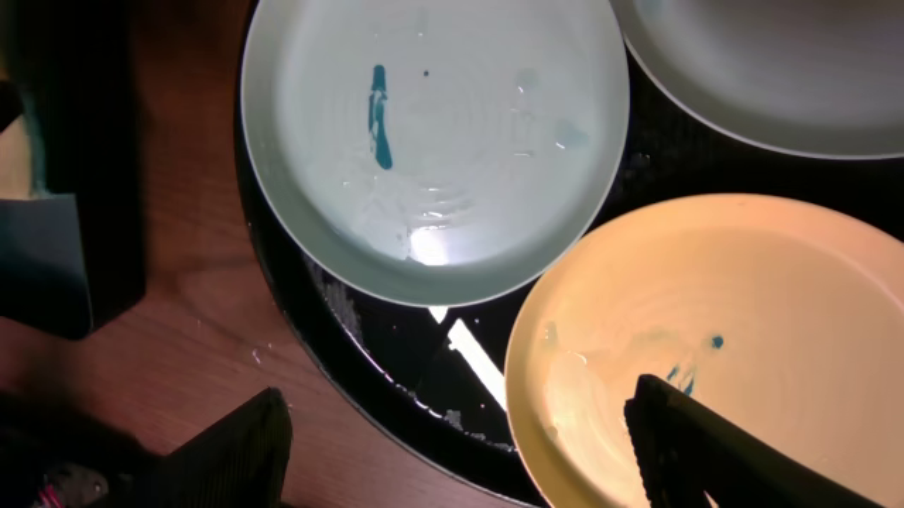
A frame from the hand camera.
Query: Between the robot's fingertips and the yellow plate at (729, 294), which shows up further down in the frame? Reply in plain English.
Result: The robot's fingertips are further down in the frame.
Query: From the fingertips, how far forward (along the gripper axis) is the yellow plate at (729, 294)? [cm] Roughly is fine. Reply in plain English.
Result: Looking down the gripper's axis, the fingertips are behind the yellow plate at (729, 294) by 11 cm.
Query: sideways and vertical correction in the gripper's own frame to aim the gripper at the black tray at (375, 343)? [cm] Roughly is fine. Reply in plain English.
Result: To line the gripper up with the black tray at (375, 343) in its own frame, it should move 4 cm to the left and 9 cm down.
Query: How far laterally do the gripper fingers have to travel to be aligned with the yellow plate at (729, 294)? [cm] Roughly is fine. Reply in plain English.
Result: Compared with the fingertips, the yellow plate at (729, 294) sits off to the side by 13 cm to the right.
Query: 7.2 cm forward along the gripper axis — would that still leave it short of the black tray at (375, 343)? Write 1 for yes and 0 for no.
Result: 1
